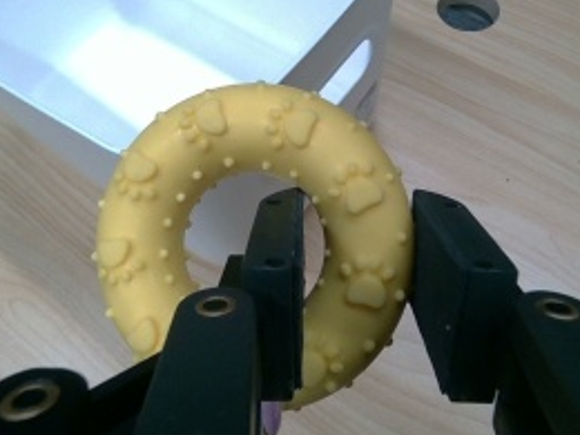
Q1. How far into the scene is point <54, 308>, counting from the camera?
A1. 314 mm

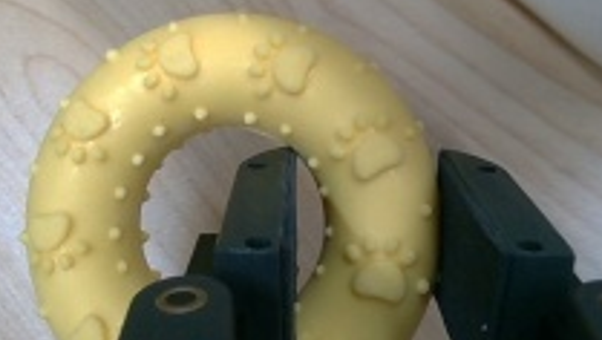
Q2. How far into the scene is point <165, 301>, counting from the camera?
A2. 73 mm

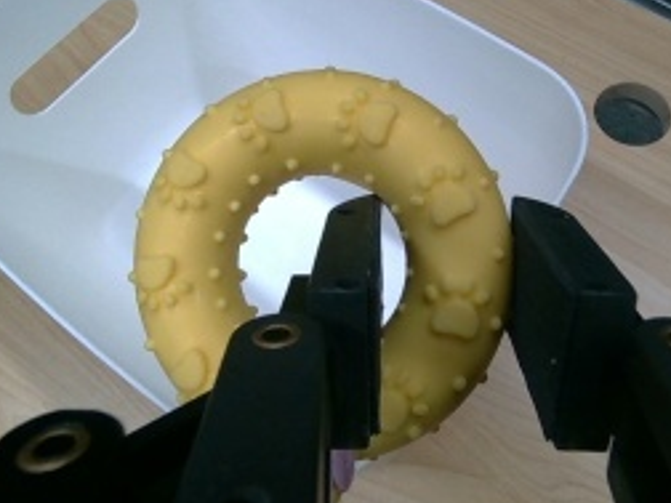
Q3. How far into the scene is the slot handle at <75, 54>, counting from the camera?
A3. 451 mm

